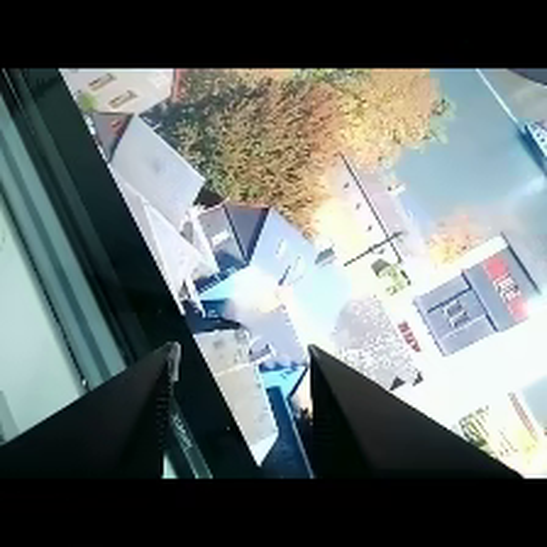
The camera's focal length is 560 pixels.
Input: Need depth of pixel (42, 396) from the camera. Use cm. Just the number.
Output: 45.5
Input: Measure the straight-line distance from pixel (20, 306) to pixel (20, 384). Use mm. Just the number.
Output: 66
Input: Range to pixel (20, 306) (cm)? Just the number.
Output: 47.4
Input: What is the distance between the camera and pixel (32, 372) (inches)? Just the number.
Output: 18.0
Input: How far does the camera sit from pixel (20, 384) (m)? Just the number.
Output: 0.462
